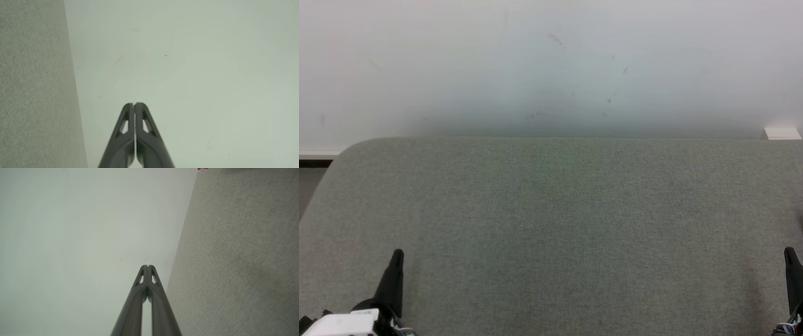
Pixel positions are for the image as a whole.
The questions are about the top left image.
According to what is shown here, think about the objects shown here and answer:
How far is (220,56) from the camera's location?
0.700 m

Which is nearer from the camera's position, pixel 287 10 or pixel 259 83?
pixel 287 10

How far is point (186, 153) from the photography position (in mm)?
891

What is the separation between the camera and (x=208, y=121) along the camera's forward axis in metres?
0.818

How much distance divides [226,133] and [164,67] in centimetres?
43.2

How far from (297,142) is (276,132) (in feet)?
0.280

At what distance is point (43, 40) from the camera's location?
237 mm

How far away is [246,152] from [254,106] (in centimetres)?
26.8

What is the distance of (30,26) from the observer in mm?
207

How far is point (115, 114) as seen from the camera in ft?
2.493

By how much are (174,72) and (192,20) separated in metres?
0.188

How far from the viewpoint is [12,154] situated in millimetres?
165

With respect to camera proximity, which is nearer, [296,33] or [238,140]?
[296,33]

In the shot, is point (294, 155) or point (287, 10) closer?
point (287, 10)

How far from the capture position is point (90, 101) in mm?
727

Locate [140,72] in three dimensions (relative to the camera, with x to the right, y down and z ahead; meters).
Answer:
(-0.034, -0.042, 0.697)

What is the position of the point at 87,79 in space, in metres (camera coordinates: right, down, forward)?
(-0.233, -0.017, 0.683)
